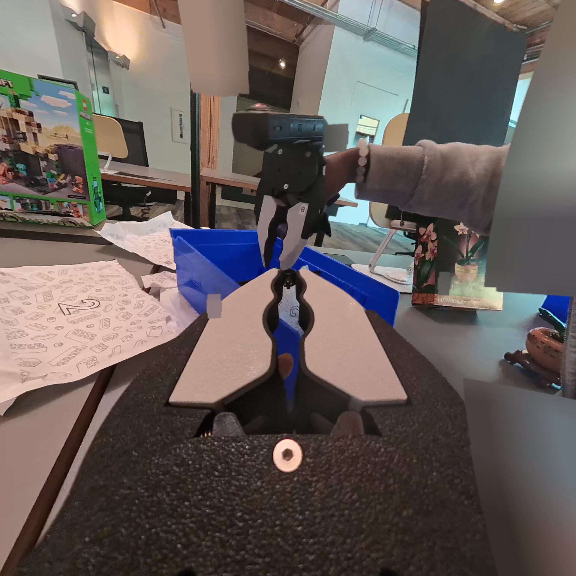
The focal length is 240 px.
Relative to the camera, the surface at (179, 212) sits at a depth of 3.561m.
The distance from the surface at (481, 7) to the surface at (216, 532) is 6.109m.
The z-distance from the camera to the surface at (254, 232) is 0.468m.
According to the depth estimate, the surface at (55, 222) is 0.531m from the camera.
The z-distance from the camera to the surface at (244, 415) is 0.070m.
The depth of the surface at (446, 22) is 0.489m.
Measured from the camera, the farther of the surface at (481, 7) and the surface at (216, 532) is the surface at (481, 7).
